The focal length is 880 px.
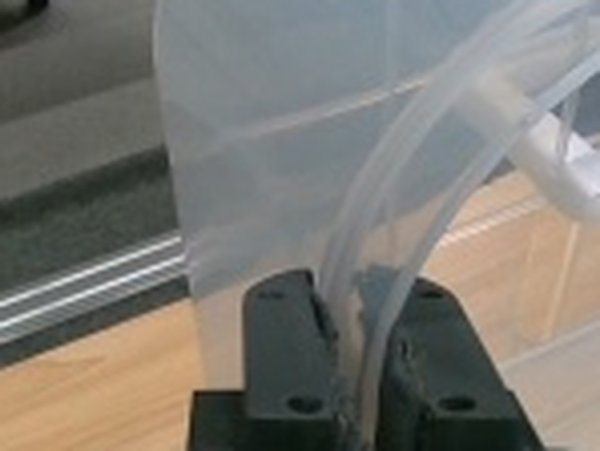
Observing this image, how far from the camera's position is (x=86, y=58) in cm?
169.3

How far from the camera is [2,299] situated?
1234 mm

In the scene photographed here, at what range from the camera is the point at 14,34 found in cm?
175.5

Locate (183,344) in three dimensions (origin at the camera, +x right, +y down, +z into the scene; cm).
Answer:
(-5.8, 5.8, 42.3)

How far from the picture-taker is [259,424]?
7.9 centimetres

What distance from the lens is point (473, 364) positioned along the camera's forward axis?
0.088m

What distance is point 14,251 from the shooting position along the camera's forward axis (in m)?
1.316

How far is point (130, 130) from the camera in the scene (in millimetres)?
1529

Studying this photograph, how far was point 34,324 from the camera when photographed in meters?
1.209

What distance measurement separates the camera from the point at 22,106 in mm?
1580
